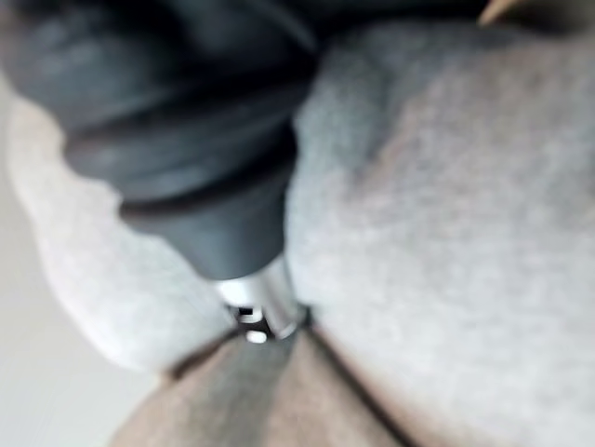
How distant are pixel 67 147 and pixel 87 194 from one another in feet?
0.057

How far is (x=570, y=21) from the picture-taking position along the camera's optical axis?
7.1 centimetres

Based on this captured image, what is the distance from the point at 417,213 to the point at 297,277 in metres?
0.032

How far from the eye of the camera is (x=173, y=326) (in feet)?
0.246

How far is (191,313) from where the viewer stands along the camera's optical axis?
0.246ft

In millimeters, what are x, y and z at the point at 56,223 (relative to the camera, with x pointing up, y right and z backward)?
(2, -56, -67)

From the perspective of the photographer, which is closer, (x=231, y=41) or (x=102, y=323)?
(x=231, y=41)

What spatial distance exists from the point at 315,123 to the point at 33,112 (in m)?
0.070

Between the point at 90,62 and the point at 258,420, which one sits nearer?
the point at 90,62

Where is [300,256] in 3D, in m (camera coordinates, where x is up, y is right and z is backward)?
(-0.005, 0.003, -0.067)

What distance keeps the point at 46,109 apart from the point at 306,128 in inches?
1.91

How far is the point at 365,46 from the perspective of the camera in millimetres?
61

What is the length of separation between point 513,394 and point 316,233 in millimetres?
46

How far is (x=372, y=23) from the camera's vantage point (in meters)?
0.061

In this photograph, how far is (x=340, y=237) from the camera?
0.060 m

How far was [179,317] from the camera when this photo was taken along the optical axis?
74mm

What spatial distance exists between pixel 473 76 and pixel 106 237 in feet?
0.280

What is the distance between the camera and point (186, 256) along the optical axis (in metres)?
0.063

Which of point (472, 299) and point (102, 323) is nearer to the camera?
point (472, 299)

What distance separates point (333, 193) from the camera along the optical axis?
61mm

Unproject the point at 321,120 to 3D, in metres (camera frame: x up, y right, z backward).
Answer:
(0.025, 0.007, -0.061)
